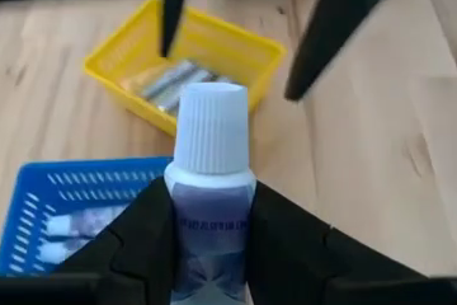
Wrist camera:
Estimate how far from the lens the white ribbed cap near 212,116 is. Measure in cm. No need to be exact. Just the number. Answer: 9
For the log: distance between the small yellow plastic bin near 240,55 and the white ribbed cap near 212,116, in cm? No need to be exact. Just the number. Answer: 30
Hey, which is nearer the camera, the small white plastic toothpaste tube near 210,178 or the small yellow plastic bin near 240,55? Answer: small white plastic toothpaste tube
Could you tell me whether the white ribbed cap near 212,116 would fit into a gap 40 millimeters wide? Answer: yep
